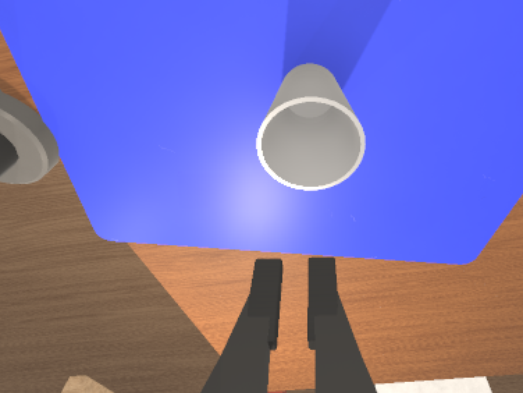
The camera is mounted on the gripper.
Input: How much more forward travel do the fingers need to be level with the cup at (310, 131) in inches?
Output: around 6.1 inches
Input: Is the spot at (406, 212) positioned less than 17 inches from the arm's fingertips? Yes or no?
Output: yes
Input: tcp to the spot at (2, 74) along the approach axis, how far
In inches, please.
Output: around 7.1 inches
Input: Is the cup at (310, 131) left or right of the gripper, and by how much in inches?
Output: 0.3 inches right
